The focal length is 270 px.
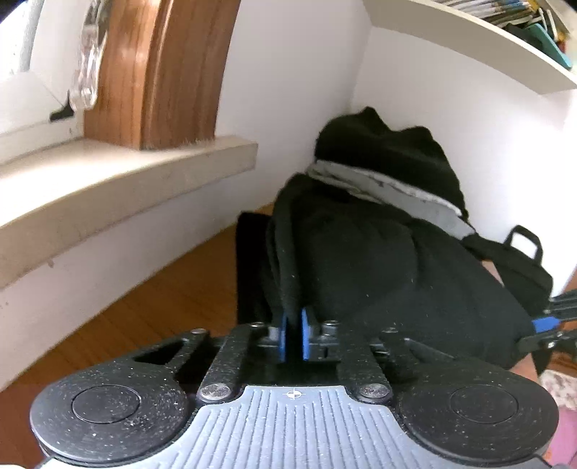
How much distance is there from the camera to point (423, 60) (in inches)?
23.13

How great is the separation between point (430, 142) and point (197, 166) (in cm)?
56.5

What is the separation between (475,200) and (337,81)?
1.904 feet

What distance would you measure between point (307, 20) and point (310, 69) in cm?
9.1

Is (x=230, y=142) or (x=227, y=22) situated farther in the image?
(x=230, y=142)

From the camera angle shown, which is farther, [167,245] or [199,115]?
[167,245]

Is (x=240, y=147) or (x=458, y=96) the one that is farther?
(x=458, y=96)

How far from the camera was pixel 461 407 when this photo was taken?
0.045 m

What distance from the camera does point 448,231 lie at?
19.17 inches

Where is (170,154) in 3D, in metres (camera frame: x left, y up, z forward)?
(0.097, 0.061, 0.174)

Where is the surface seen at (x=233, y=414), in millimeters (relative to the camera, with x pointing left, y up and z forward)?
(15, -40, 49)

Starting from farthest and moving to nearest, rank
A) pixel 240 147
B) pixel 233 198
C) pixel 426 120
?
pixel 426 120, pixel 233 198, pixel 240 147

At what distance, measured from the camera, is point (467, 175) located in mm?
708

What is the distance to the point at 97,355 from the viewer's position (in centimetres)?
14.4

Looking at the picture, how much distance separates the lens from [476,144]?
65.6cm

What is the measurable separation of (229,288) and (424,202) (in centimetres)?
43.4

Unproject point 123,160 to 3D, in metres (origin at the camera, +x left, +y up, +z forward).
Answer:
(0.123, 0.053, 0.150)

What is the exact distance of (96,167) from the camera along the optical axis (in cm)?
13.5

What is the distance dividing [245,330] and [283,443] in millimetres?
54

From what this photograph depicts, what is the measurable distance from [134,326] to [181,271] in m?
0.083

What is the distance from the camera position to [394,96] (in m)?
0.667

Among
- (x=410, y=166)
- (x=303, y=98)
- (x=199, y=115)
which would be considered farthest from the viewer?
(x=410, y=166)

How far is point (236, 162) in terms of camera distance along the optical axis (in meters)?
0.243
